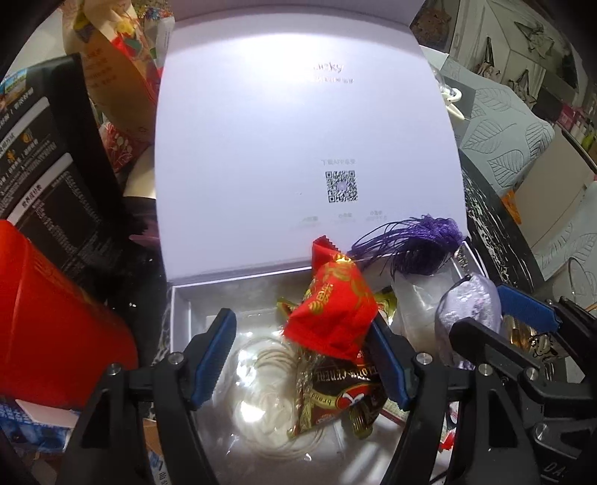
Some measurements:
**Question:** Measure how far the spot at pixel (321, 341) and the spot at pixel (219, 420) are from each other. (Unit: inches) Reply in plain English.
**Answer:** Between the spot at pixel (321, 341) and the spot at pixel (219, 420), the distance is 4.2 inches.

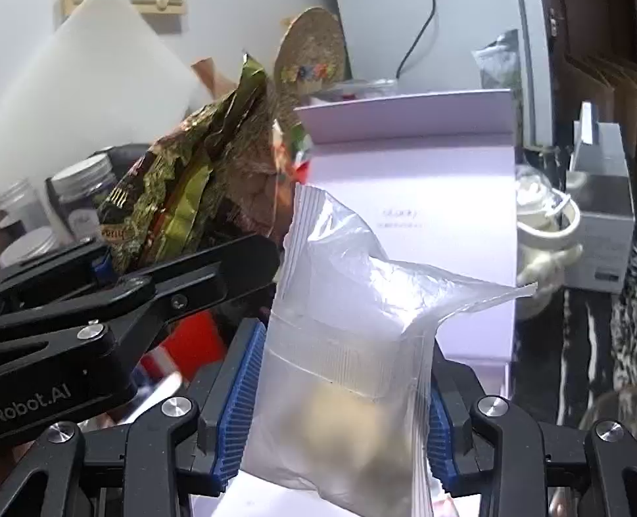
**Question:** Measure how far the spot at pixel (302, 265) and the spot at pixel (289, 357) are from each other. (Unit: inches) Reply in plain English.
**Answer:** Between the spot at pixel (302, 265) and the spot at pixel (289, 357), the distance is 1.0 inches.

